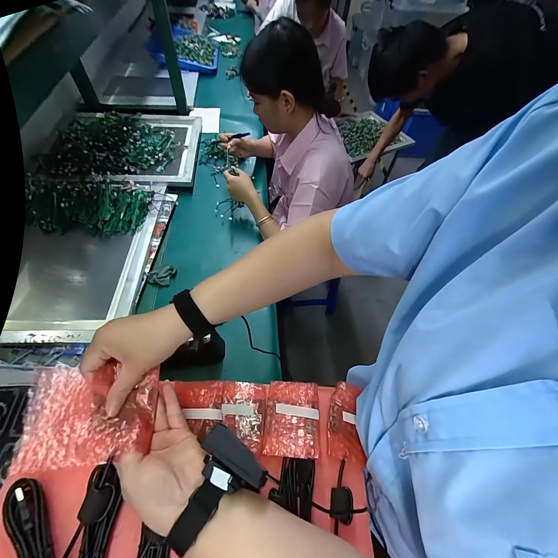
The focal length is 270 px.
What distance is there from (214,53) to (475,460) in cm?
175.7

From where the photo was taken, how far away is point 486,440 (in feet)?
0.542

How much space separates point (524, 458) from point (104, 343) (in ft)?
1.161

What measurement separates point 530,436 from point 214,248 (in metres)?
0.747

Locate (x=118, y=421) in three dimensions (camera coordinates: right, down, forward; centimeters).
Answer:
(-17.4, 15.5, 29.8)

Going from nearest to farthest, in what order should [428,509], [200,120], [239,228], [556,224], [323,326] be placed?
[556,224] < [428,509] < [239,228] < [200,120] < [323,326]

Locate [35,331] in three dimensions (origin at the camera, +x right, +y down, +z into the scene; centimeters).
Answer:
(-51.7, 11.2, 58.2)

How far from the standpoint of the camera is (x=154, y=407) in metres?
0.317

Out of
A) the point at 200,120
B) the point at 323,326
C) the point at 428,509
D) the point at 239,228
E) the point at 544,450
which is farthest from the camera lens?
the point at 323,326

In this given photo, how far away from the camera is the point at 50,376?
0.316 meters

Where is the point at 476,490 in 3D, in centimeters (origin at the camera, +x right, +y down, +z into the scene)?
(11.6, 12.4, 16.1)

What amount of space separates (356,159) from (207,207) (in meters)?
1.051

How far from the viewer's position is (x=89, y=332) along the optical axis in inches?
23.48

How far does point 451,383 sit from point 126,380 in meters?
0.309

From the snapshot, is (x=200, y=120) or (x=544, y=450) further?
(x=200, y=120)

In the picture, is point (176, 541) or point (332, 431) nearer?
point (176, 541)

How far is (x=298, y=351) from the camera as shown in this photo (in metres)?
1.276

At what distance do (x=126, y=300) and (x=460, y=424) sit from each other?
669 millimetres

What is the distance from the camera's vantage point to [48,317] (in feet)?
3.028

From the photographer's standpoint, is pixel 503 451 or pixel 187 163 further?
pixel 187 163

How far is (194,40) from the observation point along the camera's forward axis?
1.276 meters

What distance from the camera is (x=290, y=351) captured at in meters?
1.265

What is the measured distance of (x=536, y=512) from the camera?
0.453 feet
